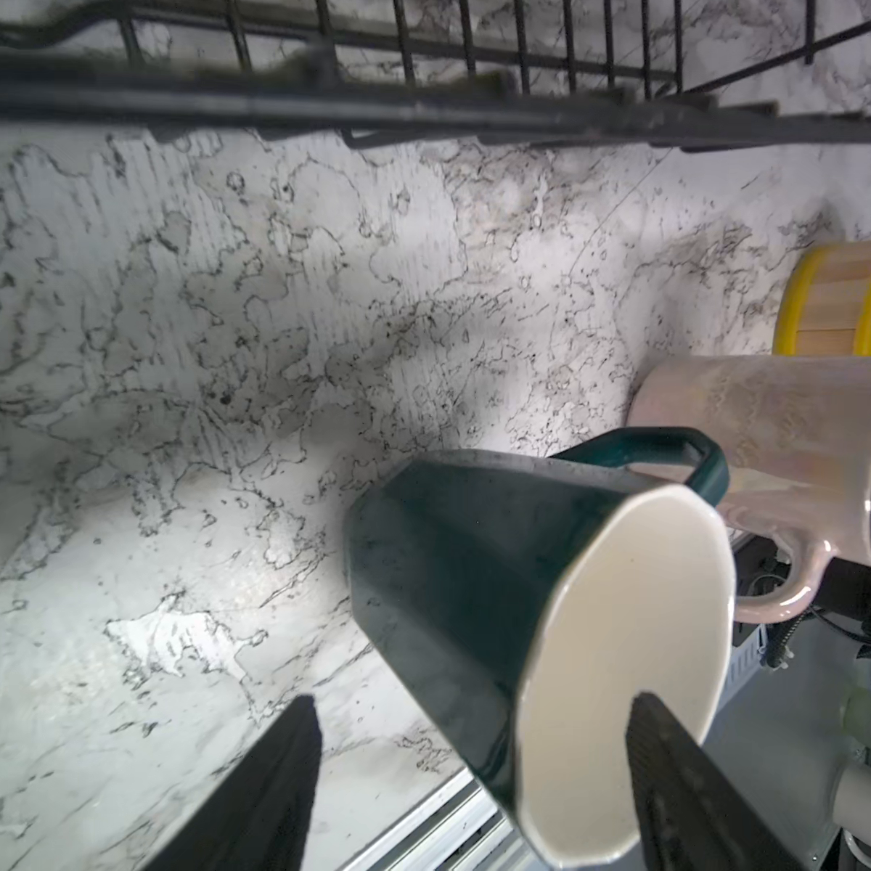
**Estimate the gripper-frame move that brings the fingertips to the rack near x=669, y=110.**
right: 34 mm, then up: 98 mm, then forward: 33 mm

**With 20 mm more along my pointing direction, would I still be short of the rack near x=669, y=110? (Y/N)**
Y

